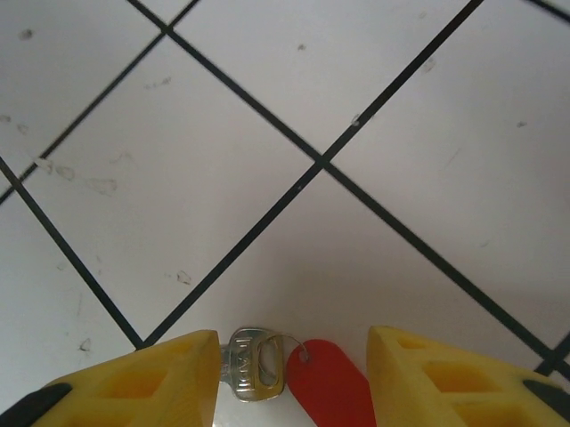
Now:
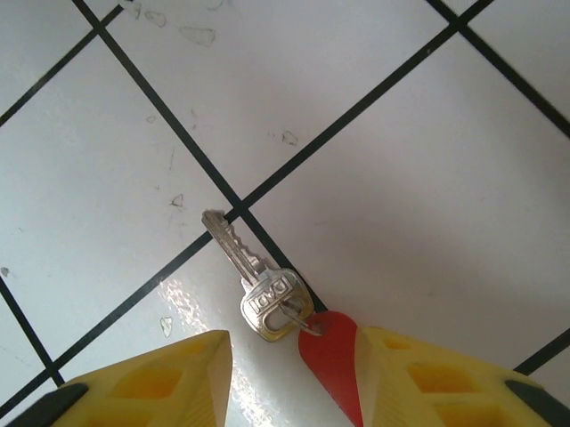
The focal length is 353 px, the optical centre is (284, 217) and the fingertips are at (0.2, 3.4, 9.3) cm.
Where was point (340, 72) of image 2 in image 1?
[224, 212]
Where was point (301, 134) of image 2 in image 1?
[193, 273]
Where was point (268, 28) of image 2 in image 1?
[161, 176]
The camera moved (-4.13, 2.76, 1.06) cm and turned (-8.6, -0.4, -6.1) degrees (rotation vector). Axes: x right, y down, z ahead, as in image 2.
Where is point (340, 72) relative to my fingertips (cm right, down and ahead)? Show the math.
Same point in image 1: (224, 212)
Lens distortion: small
Without the rotation = (224, 212) rotated by (8.6, 0.4, 6.1) degrees = (229, 152)
Disparity in x = 229 - 340 = -111 px
Pixels from centre = 229 - 284 = -55 px
Depth = (focal length · move right - pixels from centre · move ahead) / disparity = (353 · (-4.13) - (-55) · 1.06) / (-111) = (-1457.89 - (-58.3)) / (-111) = -1399.59 / (-111) = 12.6 cm
Right of the camera = (x - centre x) · depth / focal length = (340 - 284) · 12.6 / 353 = 2.0 cm
Down from the camera = (y - centre y) · depth / focal length = (72 - 217) · 12.6 / 353 = -5.2 cm
Offset = (right, down, depth) - fingertips = (2.0, -5.2, 12.6) - (0.2, 3.4, 9.3) = (1.8, -8.6, 3.3) cm
Between the fingers? no
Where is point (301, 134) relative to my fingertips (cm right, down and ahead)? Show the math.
Same point in image 1: (193, 273)
Lens distortion: small
Without the rotation = (193, 273) rotated by (8.6, 0.4, 6.1) degrees = (194, 210)
Disparity in x = 194 - 301 = -107 px
Pixels from centre = 194 - 284 = -90 px
Depth = (focal length · move right - pixels from centre · move ahead) / disparity = (353 · (-4.13) - (-90) · 1.06) / (-107) = (-1457.89 - (-95.4)) / (-107) = -1362.49 / (-107) = 12.7 cm
Right of the camera = (x - centre x) · depth / focal length = (301 - 284) · 12.7 / 353 = 0.6 cm
Down from the camera = (y - centre y) · depth / focal length = (134 - 217) · 12.7 / 353 = -3.0 cm
Offset = (right, down, depth) - fingertips = (0.6, -3.0, 12.7) - (0.2, 3.4, 9.3) = (0.4, -6.4, 3.4) cm
Between the fingers? no
